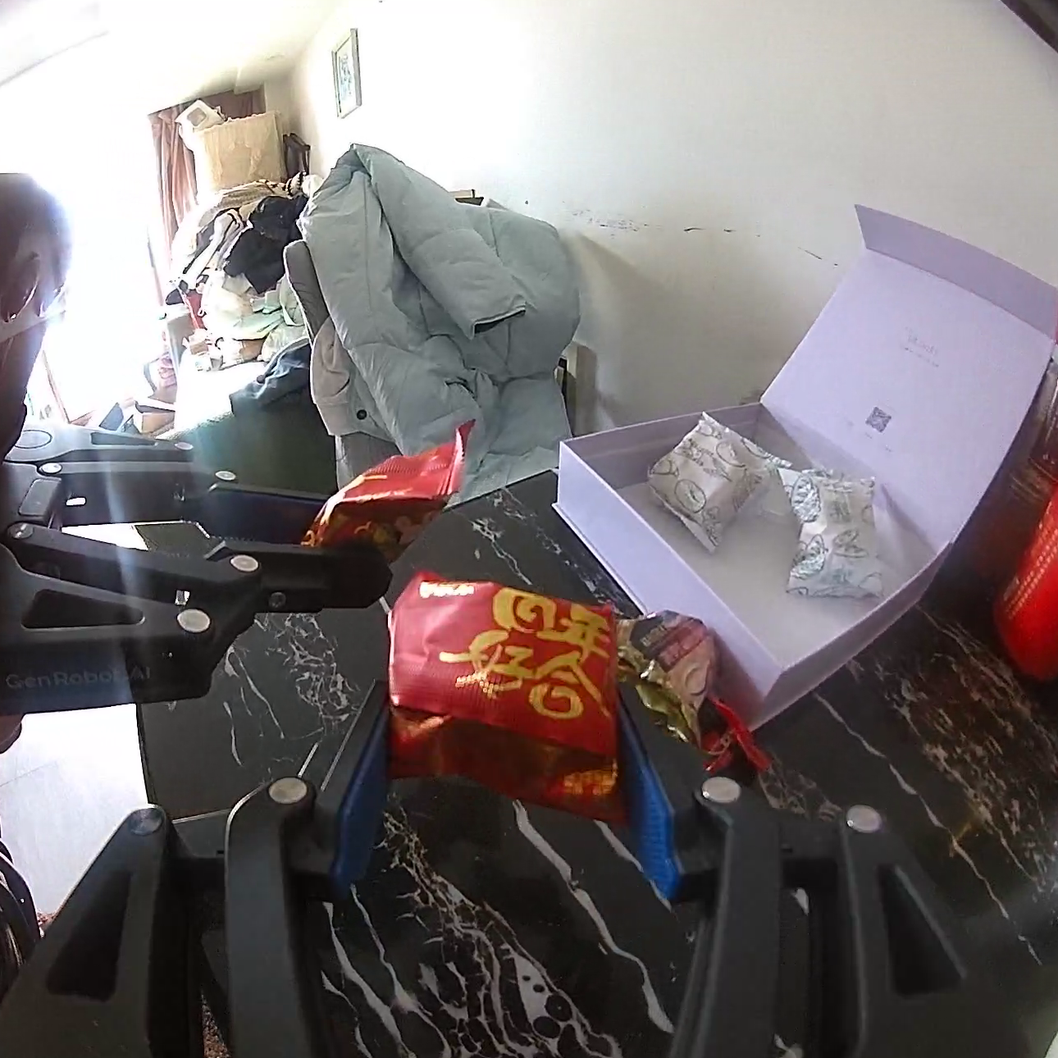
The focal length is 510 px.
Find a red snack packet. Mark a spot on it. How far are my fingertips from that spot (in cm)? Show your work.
Where the fingertips would meet: pixel (505, 701), depth ~ 12.9 cm
Red snack packet: pixel (499, 677), depth ~ 9.5 cm
Forward = object depth - fingertip depth = 9.5 - 12.9 = -3.4 cm
Right of the fingertips ~ -0.2 cm
Down from the fingertips ~ -1.4 cm
Straight-line distance = sqrt(forward**2 + right**2 + down**2) = sqrt((-3.4)**2 + (-0.2)**2 + (-1.4)**2) = 3.7 cm
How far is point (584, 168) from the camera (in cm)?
69.8
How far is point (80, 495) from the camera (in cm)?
11.8
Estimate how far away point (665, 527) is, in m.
0.36
